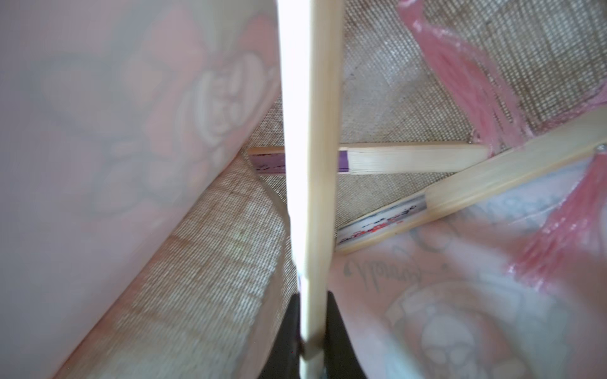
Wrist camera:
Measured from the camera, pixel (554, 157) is 133 mm away.
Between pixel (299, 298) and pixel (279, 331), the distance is 17 mm.
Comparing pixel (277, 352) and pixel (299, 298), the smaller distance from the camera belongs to pixel (277, 352).
